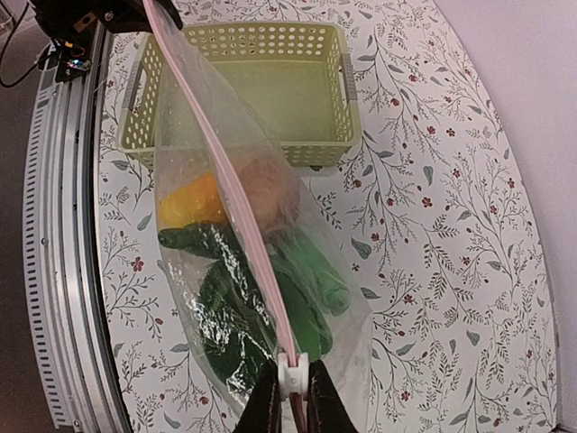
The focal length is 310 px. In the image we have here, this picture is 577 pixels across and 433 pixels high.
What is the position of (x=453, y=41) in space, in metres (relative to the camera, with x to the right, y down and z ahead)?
(0.347, -0.367, 0.519)

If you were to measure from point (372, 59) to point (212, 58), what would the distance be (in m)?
0.274

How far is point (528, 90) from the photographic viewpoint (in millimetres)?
399

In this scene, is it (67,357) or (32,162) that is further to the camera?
(32,162)

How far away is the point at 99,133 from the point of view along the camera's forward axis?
0.410 m

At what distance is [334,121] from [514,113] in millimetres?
364

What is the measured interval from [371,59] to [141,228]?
460mm

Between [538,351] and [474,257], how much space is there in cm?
23.2

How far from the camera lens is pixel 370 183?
0.420m

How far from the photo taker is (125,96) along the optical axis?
1.104 ft

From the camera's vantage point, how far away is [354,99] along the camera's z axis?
0.355m

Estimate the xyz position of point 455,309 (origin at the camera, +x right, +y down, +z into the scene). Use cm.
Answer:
(23.9, 13.7, 38.5)

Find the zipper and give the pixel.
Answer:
(225, 171)

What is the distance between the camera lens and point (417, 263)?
1.302 ft

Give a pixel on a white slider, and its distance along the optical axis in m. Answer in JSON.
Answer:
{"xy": [293, 372], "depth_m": 0.081}

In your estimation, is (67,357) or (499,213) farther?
(499,213)

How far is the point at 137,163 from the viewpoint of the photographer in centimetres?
40.2

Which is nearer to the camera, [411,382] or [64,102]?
[411,382]

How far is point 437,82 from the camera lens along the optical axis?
18.94 inches
